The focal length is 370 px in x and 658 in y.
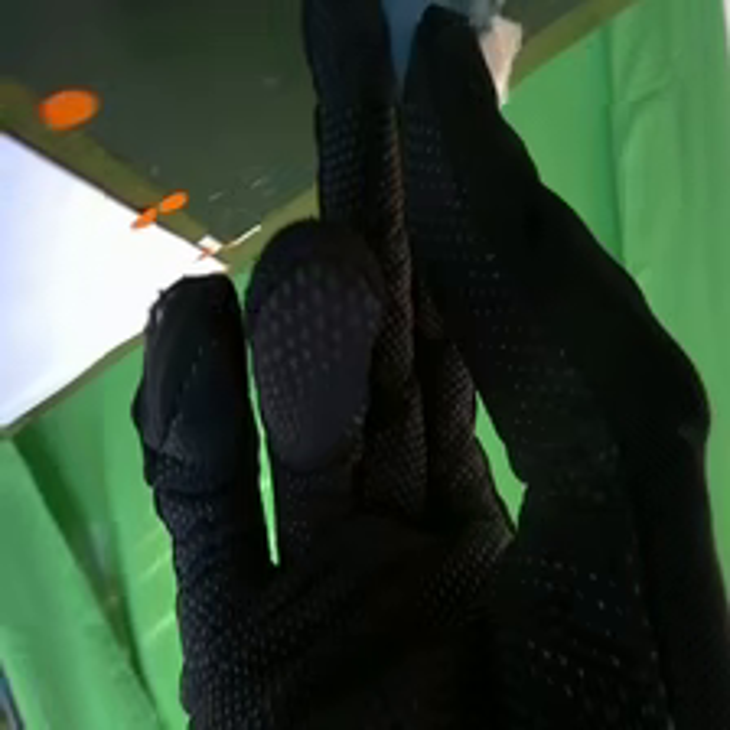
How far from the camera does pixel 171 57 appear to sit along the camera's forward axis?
0.428ft

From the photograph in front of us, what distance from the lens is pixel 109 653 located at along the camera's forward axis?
738mm

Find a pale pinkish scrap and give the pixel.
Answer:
[500, 53]

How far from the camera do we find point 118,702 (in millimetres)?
738
